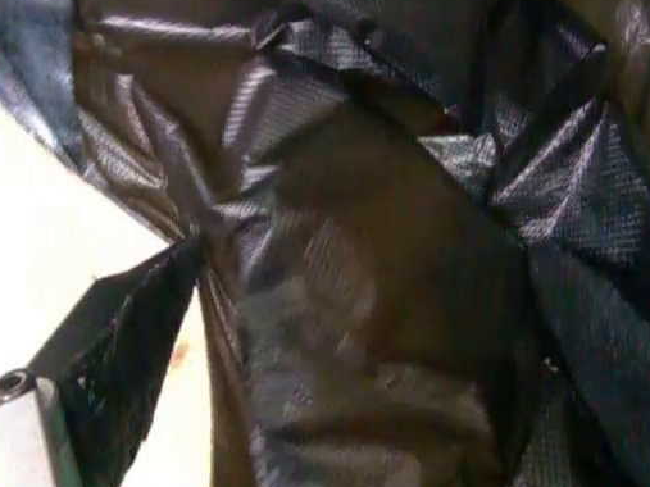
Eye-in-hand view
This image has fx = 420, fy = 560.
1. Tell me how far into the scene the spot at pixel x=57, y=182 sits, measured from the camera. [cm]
About 41.7 cm from the camera.
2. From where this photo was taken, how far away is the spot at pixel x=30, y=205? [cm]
I'd estimate 41.1 cm.
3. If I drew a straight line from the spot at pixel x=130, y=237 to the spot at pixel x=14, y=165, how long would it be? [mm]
140 mm or so.
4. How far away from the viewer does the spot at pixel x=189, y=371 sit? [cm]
I'd estimate 36.7 cm.
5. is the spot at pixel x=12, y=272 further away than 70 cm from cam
No.
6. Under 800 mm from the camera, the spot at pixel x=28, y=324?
Yes.
